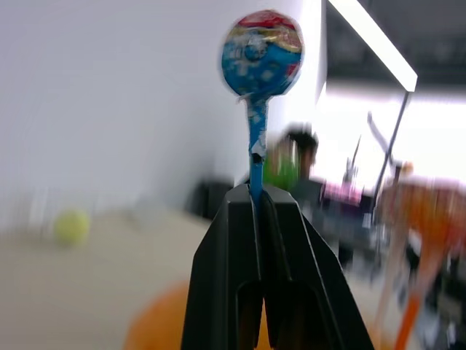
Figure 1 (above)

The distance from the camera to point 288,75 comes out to 10.3cm.
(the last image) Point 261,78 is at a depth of 10.2cm.
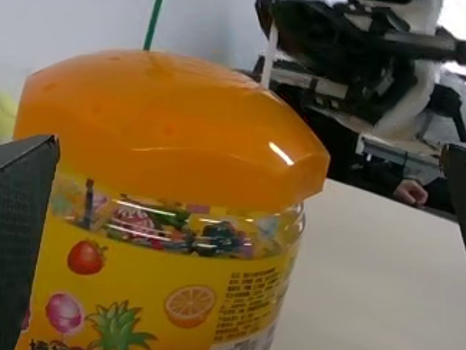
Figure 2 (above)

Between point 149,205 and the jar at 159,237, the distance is 1.1cm.
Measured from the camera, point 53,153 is 10.0cm away.
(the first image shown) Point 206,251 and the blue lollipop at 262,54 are 7.1cm apart.
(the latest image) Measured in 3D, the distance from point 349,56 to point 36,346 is 21.0cm.
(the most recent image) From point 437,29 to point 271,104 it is 13.1cm.
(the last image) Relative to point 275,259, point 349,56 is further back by 8.9cm.
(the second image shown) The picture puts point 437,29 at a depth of 30.2cm.
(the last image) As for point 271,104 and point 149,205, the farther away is point 271,104.
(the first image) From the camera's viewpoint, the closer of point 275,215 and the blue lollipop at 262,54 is point 275,215.
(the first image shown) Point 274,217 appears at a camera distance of 7.0cm.
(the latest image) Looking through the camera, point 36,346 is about 20.8cm away.
